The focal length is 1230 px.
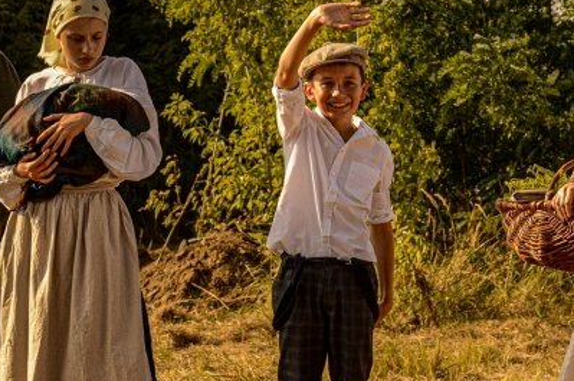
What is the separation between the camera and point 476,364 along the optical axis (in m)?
7.83

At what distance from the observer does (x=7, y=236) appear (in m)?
4.96

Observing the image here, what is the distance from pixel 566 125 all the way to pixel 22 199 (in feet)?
21.0

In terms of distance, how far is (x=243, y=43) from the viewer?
31.8 ft

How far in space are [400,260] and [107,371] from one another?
4.58 metres

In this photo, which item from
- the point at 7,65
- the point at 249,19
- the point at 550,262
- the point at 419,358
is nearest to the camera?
the point at 550,262

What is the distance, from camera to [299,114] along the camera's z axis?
4.81 m

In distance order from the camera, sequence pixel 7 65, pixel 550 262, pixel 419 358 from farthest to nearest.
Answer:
pixel 419 358 > pixel 7 65 > pixel 550 262

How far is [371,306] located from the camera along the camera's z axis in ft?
15.9

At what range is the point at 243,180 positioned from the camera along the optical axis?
9726 mm

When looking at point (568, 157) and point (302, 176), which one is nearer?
point (302, 176)

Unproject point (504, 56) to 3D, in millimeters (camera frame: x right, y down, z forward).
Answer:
(1850, -1139, 10454)

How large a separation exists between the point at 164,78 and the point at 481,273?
16.4ft

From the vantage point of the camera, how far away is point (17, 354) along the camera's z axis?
15.8 ft

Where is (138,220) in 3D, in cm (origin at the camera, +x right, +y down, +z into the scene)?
(-158, 32, 1318)

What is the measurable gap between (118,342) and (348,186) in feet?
3.56

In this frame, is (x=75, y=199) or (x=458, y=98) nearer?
(x=75, y=199)

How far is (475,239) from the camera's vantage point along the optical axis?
9.69 m

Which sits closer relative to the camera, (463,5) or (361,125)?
(361,125)

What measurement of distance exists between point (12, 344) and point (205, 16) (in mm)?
5425

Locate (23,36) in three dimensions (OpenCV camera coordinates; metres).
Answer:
(-2.62, -1.53, 12.43)

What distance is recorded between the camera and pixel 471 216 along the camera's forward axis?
1002cm

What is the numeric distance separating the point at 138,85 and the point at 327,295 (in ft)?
3.86
